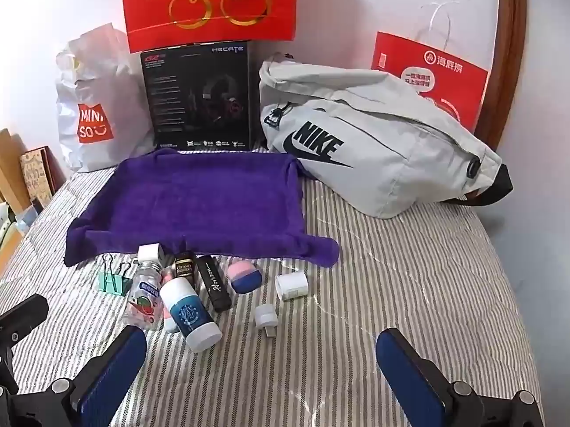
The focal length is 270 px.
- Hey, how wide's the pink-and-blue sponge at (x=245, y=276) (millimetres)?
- That'd be about 36 mm.
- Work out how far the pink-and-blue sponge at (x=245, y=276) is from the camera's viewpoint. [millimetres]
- Its depth is about 307 mm.
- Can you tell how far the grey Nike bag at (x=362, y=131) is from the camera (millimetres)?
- Roughly 343 mm from the viewpoint.
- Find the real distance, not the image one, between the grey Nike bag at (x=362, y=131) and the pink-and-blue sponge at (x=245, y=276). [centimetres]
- roughly 26.1 cm
